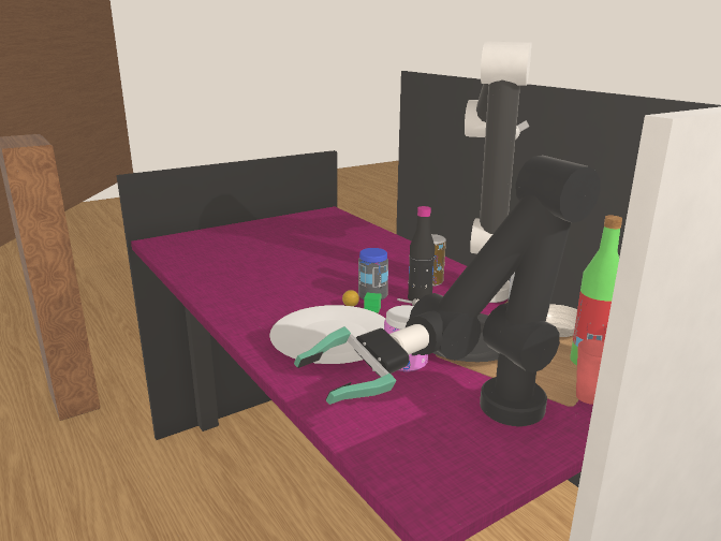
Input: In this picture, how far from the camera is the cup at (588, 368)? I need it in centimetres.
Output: 104.7
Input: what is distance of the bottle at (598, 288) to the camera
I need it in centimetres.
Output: 112.2
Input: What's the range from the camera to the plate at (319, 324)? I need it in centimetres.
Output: 135.2
